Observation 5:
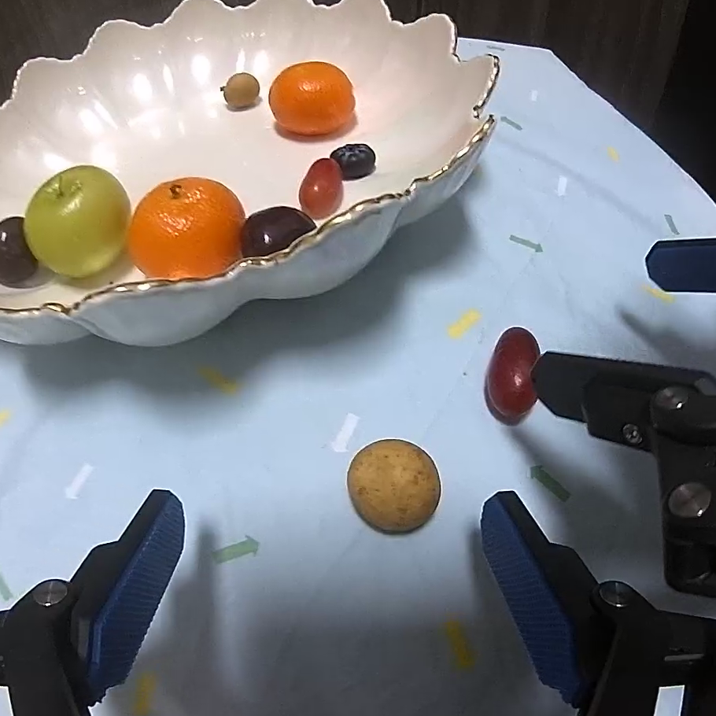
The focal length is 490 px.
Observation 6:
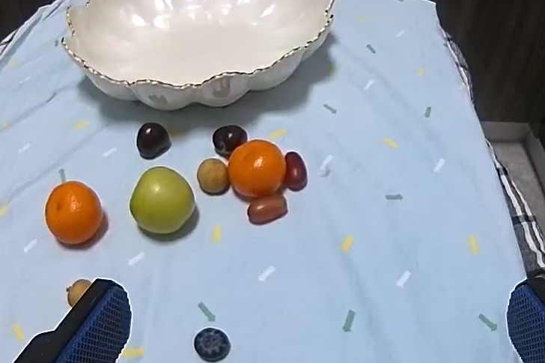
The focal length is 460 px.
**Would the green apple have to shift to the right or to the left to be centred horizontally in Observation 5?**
right

